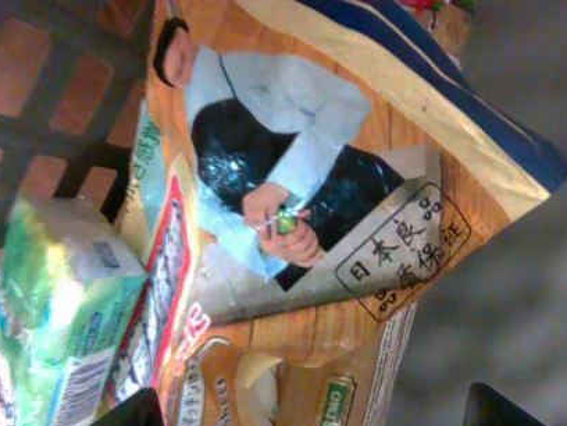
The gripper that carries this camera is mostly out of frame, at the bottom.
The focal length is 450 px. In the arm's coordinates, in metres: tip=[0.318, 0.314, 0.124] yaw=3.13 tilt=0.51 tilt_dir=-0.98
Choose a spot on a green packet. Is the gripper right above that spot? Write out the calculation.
Green packet: at (72, 276)
Going straight down, the gripper lands at: (385, 322)
Offset right in the picture: about -0.074 m
Offset up in the picture: about 0.025 m
Picture right, in the arm's axes = (cos(yaw), sin(yaw)) = (cos(3.13), sin(3.13)) = (-1.000, 0.012)
Picture up, in the arm's axes = (-sin(yaw), cos(yaw)) = (-0.012, -1.000)
Move = offset right * picture right + offset up * picture up = -0.074 * (-1.000, 0.012) + 0.025 * (-0.012, -1.000) = (0.074, -0.026) m
Goal = tip + move = (0.318, 0.314) + (0.074, -0.026) = (0.392, 0.288) m
Distance to move = sqrt(0.074^2 + (-0.026)^2) = 0.078 m
Lined up (within 0.02 m)? 0.078 >= 0.02, so no
